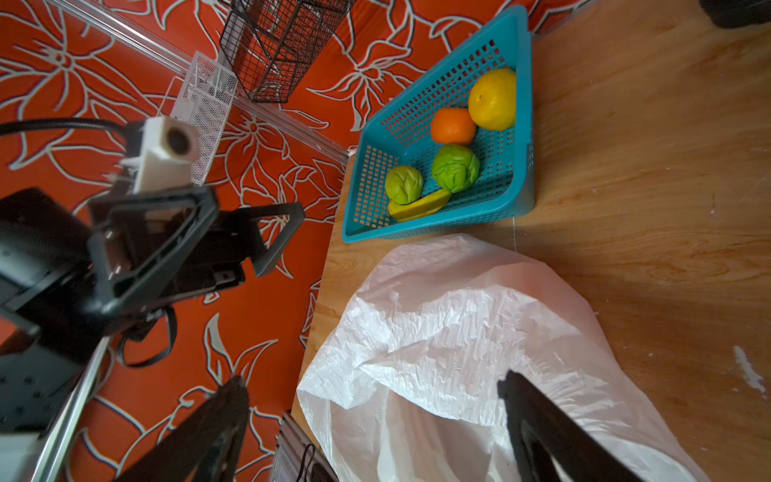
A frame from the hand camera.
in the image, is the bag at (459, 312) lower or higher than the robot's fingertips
In the image, the bag at (459, 312) appears higher than the robot's fingertips.
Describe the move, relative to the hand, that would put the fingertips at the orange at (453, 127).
The fingertips need to go 12.8 centimetres right, 3.4 centimetres up and 39.2 centimetres forward.
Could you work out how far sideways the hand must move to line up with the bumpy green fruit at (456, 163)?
12.3 centimetres right, more or less.
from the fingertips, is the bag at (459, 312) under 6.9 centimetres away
no
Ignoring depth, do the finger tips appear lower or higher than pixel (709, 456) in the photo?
The finger tips are higher in the photo.
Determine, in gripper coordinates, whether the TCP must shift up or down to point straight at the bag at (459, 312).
In the gripper's own frame, pointing straight at the bag at (459, 312) requires the gripper to move down.
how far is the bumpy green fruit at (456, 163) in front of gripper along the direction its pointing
33.9 centimetres ahead.
